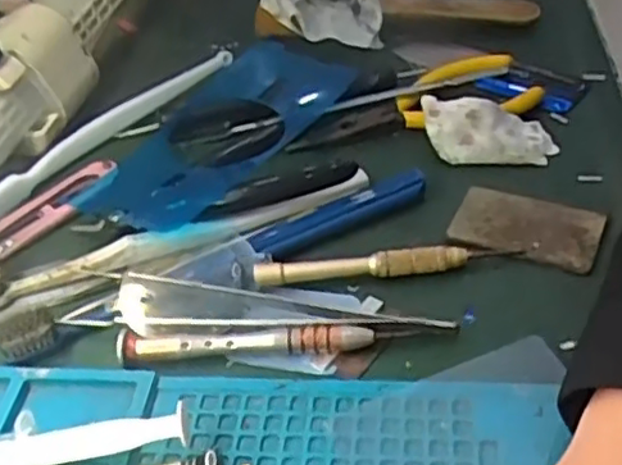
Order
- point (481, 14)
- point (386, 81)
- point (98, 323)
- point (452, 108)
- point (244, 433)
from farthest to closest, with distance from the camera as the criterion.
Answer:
point (481, 14) > point (386, 81) > point (452, 108) > point (98, 323) > point (244, 433)

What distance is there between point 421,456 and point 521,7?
295 millimetres

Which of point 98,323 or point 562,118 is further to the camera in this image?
point 562,118

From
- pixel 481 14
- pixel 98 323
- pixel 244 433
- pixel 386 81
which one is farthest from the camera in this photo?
pixel 481 14

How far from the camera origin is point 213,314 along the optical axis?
0.952ft

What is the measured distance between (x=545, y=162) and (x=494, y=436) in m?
0.153

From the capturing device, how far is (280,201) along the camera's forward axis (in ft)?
1.079

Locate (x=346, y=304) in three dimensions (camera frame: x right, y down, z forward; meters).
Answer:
(0.014, 0.029, 0.303)

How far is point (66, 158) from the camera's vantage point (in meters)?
0.373

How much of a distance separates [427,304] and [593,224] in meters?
0.080

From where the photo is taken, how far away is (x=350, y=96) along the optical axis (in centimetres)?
38.6

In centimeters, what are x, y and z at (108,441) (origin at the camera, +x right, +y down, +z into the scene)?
(-6.5, 6.7, 24.6)

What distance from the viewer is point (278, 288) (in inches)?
11.98

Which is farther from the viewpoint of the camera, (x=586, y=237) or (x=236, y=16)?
(x=236, y=16)

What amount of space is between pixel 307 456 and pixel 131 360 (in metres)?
0.077

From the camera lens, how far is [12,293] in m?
0.312

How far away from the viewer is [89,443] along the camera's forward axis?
9.70 inches

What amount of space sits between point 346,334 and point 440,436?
0.051 m

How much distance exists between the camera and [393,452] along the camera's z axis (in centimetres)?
24.6

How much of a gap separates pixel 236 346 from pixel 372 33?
0.236 m

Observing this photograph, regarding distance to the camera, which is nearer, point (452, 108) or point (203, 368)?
point (203, 368)

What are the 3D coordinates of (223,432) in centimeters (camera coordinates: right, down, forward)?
(-3.0, 6.8, 26.0)

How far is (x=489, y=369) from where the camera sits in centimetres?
26.4
